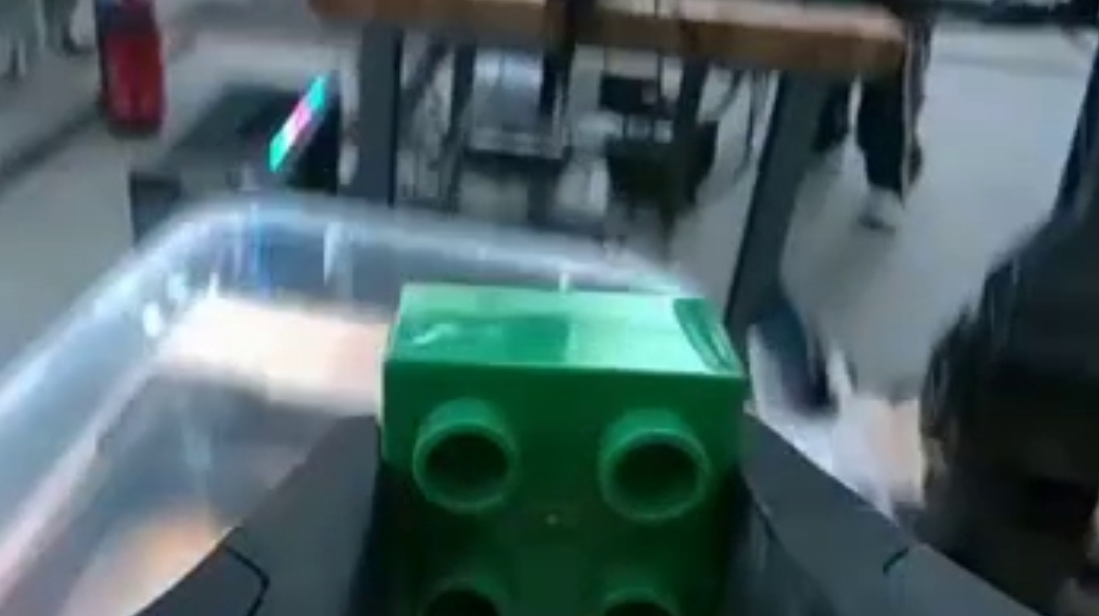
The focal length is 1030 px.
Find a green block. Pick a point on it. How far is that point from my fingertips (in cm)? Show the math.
Where the fingertips would meet: at (527, 474), depth: about 11.0 cm
Green block: at (563, 395), depth: about 9.0 cm
Ahead = object depth - fingertip depth = 9.0 - 11.0 = -2.0 cm
Right of the fingertips: about 0.1 cm
Down from the fingertips: about -1.0 cm
Distance = sqrt(ahead^2 + right^2 + down^2) = sqrt((-2.0)^2 + 0.1^2 + (-1.0)^2) = 2.2 cm
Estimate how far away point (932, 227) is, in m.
2.720
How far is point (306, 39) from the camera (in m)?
3.787
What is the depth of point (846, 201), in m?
2.835
